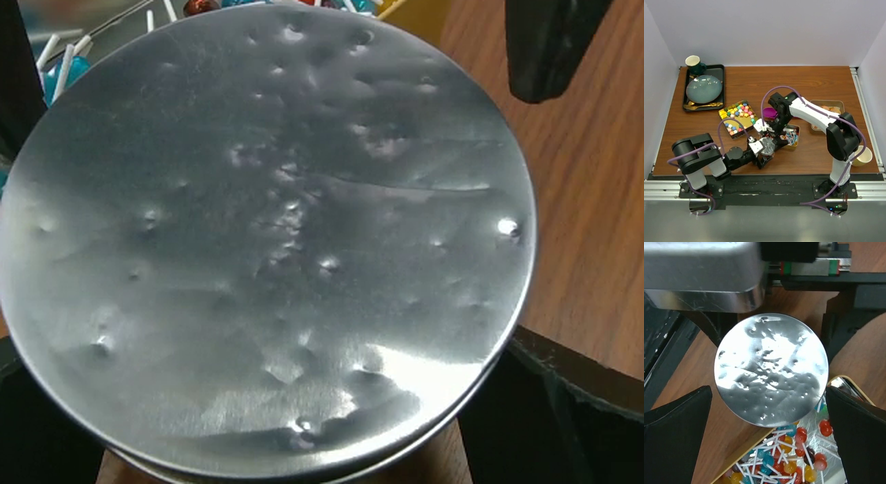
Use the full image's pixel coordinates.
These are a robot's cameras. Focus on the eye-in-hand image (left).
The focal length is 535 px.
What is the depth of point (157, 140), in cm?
8.7
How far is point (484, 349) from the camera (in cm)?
7.2
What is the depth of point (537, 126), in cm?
21.5
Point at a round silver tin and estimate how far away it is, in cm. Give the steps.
Location: (268, 250)
Edges: (105, 444), (429, 45)
Span in the image = sqrt((429 - 105)^2 + (444 - 45)^2) = 514 px
Real span: about 8.1 cm
Distance = focal length * real span / span in the image = 535 * 8.1 / 514 = 8.4 cm
